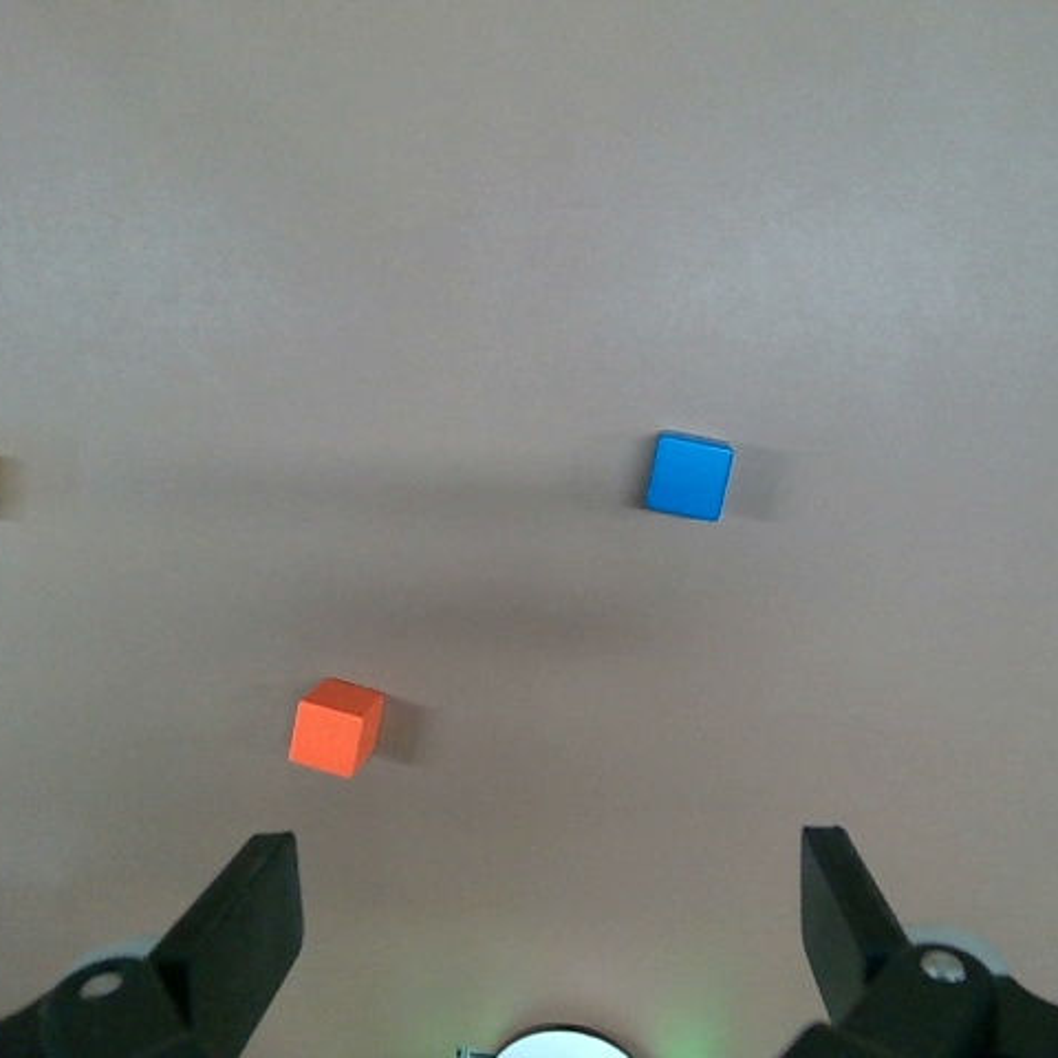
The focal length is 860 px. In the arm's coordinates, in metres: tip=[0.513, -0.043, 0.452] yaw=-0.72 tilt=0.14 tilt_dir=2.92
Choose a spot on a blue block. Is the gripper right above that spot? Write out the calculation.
Blue block: pixel (686, 474)
Where the gripper would land: (659, 510)
Error right in the image ≈ 0.018 m
Error up in the image ≈ 0.024 m
Image right, in the arm's axes = (cos(yaw), sin(yaw)) = (cos(-0.72), sin(-0.72)) = (0.752, -0.659)
Image up, in the arm's axes = (-sin(yaw), cos(yaw)) = (0.659, 0.752)
Move = error right * image right + error up * image up = 0.018 * (0.752, -0.659) + 0.024 * (0.659, 0.752) = (0.029, 0.006) m
Target = tip + move = (0.513, -0.043) + (0.029, 0.006) = (0.542, -0.037) m
Distance to move = sqrt(0.029^2 + 0.006^2) = 0.030 m
Lined up (within 0.02 m)? 0.030 >= 0.02, so no
